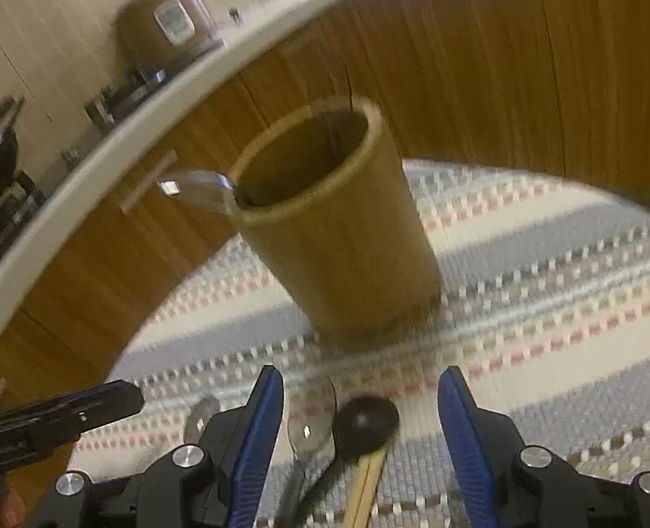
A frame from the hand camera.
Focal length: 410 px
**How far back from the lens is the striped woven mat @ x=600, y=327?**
It's roughly 197 millimeters from the lens.

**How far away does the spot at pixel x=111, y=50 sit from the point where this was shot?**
Close to 1012 millimeters.

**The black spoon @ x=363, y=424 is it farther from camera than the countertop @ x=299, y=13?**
no

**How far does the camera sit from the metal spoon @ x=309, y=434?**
It's about 235 millimeters away.

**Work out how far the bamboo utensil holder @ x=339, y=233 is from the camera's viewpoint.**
The bamboo utensil holder @ x=339, y=233 sits about 188 millimeters away.

